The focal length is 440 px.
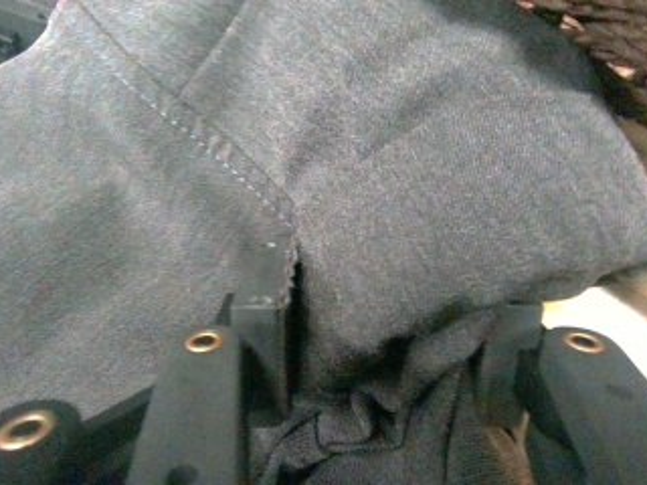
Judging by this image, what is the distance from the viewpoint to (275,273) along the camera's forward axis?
0.081 metres

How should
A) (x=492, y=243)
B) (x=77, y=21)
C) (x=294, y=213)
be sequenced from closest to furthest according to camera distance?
(x=492, y=243), (x=294, y=213), (x=77, y=21)

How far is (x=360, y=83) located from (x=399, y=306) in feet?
0.148

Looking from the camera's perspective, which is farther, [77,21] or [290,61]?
[77,21]

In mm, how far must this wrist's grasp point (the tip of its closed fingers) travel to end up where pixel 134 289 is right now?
59

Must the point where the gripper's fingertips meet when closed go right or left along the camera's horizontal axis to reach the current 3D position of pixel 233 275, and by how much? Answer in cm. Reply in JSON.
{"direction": "left", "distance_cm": 3.1}

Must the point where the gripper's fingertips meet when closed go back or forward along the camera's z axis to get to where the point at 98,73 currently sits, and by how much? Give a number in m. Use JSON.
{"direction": "forward", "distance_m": 0.031}

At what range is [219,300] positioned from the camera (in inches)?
4.05

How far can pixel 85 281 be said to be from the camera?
0.388 feet

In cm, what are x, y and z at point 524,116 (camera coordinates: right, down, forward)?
(3.4, -2.2, 7.4)

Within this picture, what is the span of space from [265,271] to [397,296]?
25 mm

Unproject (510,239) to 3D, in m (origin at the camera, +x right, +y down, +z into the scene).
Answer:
(0.030, 0.000, 0.069)

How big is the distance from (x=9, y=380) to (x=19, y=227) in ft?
0.140

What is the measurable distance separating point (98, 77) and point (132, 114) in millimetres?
26

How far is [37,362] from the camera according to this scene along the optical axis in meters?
0.111

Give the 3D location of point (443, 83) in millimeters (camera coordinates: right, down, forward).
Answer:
(22, -29, 81)

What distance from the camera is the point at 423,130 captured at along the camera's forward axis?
0.080 m

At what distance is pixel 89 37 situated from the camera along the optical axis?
0.494 ft

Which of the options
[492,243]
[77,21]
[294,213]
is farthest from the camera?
[77,21]

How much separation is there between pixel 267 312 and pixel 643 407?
0.052 m

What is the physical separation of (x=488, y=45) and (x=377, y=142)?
0.027 m

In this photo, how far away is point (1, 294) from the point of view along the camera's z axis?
11.7 cm

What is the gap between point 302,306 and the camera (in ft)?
0.273

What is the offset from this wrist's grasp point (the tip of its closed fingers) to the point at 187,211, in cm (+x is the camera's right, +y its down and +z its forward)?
(-4.5, -1.5, 0.2)

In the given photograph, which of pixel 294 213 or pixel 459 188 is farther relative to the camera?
pixel 294 213

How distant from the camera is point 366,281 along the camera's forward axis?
76mm

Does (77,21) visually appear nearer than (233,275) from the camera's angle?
No
